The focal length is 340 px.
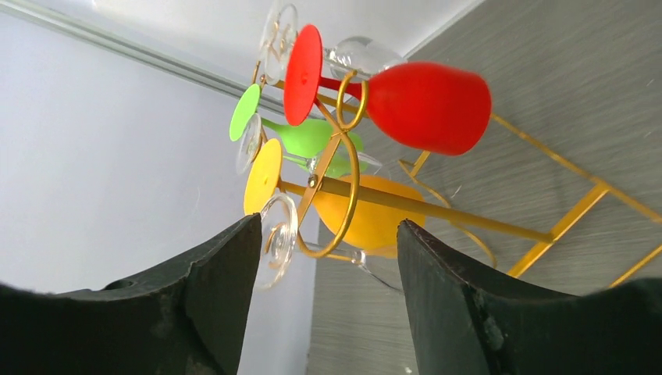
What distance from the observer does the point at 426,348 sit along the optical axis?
10.3 cm

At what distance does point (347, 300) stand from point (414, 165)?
32.0 cm

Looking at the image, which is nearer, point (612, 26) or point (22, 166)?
point (612, 26)

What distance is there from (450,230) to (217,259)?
48.8 centimetres

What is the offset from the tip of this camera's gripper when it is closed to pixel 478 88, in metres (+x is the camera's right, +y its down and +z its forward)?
(0.133, -0.106, 0.149)

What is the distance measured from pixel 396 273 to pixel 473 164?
23.6 centimetres

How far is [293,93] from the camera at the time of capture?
0.267 meters

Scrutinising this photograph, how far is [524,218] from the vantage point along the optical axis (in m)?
0.436

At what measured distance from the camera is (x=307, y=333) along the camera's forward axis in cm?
85.6

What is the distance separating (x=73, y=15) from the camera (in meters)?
0.729

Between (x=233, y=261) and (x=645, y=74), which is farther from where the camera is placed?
(x=645, y=74)

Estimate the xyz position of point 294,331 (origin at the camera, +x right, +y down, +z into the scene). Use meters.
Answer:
(-0.097, 0.361, 0.851)

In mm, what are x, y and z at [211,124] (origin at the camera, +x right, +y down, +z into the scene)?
(-309, -164, 859)

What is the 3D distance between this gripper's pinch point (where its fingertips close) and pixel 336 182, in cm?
8.2

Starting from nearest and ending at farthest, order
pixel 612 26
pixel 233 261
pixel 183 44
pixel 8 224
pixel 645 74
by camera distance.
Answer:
1. pixel 233 261
2. pixel 645 74
3. pixel 612 26
4. pixel 8 224
5. pixel 183 44

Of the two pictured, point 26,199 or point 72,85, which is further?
point 72,85

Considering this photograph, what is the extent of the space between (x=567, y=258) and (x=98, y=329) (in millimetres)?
452

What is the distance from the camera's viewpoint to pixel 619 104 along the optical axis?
374mm

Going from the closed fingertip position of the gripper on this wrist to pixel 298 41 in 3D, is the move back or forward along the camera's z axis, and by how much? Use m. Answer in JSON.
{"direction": "forward", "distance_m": 0.115}

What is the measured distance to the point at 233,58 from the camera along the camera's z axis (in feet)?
2.725

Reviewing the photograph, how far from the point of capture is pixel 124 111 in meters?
0.754

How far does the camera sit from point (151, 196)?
74.4cm

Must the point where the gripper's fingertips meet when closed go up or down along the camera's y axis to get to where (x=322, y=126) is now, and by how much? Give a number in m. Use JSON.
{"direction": "up", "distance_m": 0.098}

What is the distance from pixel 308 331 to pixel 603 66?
78.7cm

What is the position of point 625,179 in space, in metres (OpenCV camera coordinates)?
(0.309, -0.010, 0.352)

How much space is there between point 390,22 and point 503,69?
26.1 centimetres

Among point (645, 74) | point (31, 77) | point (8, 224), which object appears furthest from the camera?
point (31, 77)
